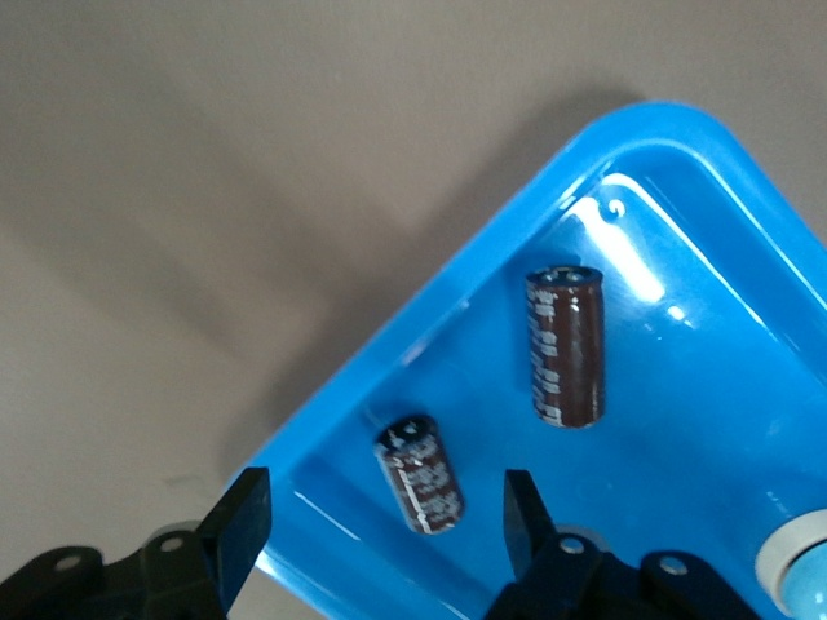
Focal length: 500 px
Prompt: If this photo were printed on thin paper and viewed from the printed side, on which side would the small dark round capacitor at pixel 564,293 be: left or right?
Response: right

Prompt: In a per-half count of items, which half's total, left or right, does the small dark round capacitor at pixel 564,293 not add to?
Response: left

